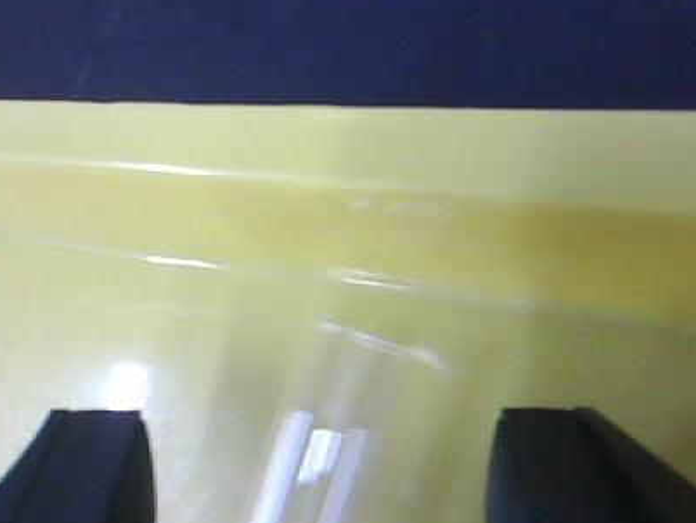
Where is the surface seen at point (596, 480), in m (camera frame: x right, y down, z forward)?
(0.028, 0.025, 0.099)

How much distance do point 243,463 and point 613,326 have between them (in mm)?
76

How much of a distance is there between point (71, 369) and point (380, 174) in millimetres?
103

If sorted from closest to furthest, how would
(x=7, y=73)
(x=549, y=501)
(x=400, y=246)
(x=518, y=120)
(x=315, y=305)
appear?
(x=549, y=501) → (x=518, y=120) → (x=400, y=246) → (x=315, y=305) → (x=7, y=73)

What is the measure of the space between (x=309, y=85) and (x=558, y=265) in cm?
7.6

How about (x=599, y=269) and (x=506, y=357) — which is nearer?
(x=599, y=269)

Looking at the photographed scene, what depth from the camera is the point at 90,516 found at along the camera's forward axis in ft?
0.28

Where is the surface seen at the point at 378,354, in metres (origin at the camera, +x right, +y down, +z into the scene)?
(0.006, 0.017, 0.159)

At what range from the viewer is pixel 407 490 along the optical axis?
5.96 inches

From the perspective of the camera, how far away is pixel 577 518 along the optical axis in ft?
0.30

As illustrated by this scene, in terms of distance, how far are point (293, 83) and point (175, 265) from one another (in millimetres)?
47

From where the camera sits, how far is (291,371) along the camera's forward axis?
0.17 meters

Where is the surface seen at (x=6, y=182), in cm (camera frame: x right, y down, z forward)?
(-7.5, -1.7, 18.6)

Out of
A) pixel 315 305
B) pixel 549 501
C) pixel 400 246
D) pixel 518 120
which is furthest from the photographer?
pixel 315 305

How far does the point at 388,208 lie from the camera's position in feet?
0.43

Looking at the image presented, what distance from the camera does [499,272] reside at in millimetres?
139

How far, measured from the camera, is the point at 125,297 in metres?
0.19

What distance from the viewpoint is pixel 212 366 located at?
0.18 meters

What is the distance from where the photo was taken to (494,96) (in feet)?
0.52

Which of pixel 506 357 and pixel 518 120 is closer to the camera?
pixel 518 120

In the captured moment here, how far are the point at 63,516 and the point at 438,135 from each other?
7.5cm

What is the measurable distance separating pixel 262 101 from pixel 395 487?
0.09 m
